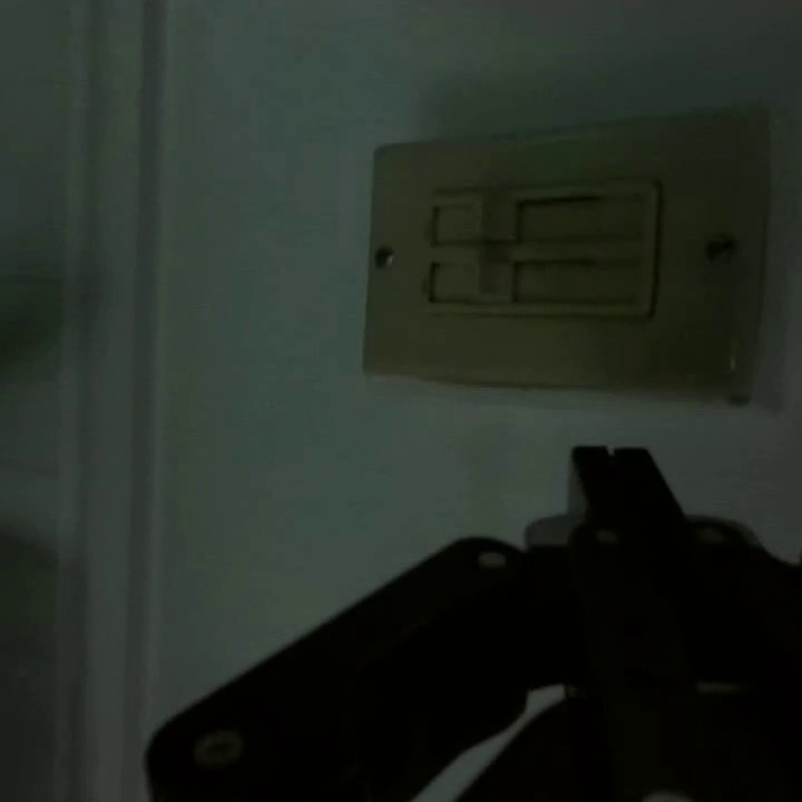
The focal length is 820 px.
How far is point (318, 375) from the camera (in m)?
0.309
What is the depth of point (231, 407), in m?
0.330
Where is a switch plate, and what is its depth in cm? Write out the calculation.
Pixel: (565, 263)
Endpoints: (372, 232), (763, 256)
Apparent size = sqrt((763 - 372)**2 + (256 - 232)**2) = 392 px
Real size ~ 10.9 cm
Depth = focal length * real size / apparent size = 820 * 10.9 / 392 = 22.8 cm
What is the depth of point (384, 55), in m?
0.291
